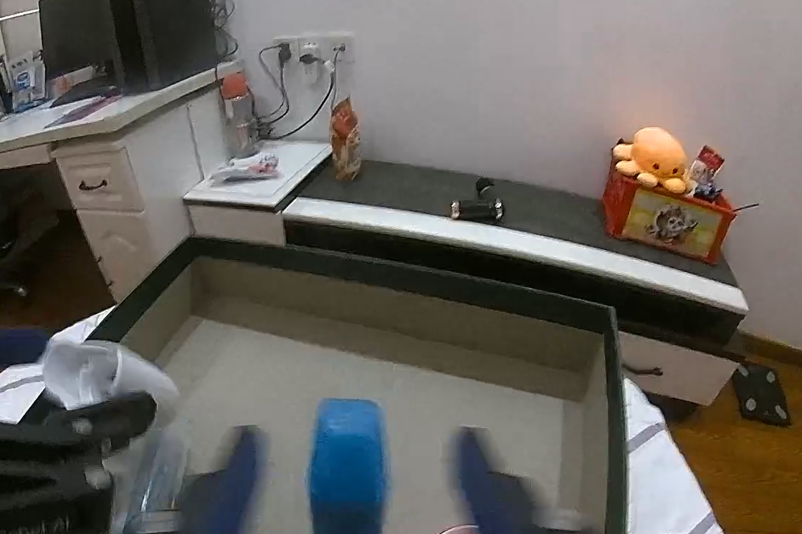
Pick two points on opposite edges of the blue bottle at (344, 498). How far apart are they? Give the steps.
Actual span: about 1.9 cm
Edges: (309, 498), (385, 498)
Span in the image = 385 - 309 = 76 px
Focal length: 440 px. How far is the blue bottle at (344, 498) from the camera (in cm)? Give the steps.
Distance from the camera = focal length * actual span / span in the image = 440 * 1.9 / 76 = 11.0 cm
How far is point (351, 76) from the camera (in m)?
1.10
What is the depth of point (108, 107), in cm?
89.0
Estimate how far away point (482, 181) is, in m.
1.06
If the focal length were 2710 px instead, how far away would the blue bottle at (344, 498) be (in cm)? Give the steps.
Distance from the camera = focal length * actual span / span in the image = 2710 * 1.9 / 76 = 67.8 cm
